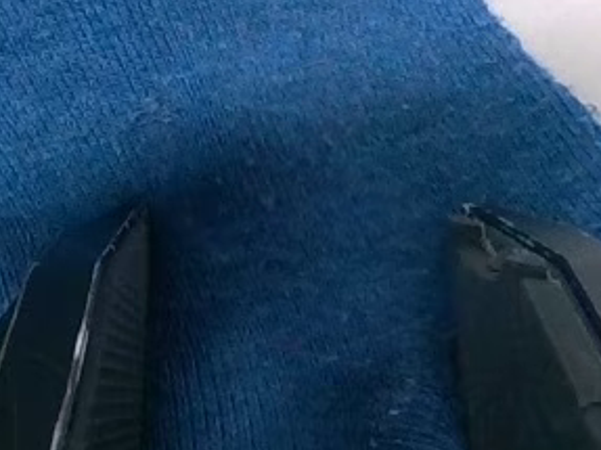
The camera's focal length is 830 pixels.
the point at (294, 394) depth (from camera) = 9.0 cm.
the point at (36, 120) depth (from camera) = 9.1 cm.
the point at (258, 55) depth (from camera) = 9.8 cm.
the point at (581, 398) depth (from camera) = 6.7 cm.
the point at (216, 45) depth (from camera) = 9.8 cm.
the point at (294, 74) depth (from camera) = 9.8 cm.
